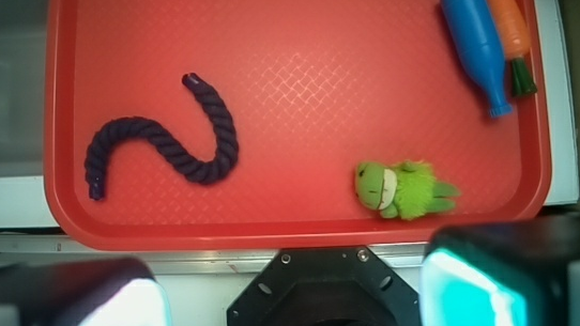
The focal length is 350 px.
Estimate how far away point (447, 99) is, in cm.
29.5
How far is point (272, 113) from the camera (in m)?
0.290
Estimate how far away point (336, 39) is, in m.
0.295
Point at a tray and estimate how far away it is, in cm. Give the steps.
Position in the image: (294, 32)
Opposite edges: (46, 73), (541, 66)
Size in the image = sqrt((541 - 46)^2 + (73 - 66)^2) = 495 px
Physical size: about 40.3 cm
Depth = focal length * physical size / size in the image = 350 * 40.3 / 495 = 28.5 cm
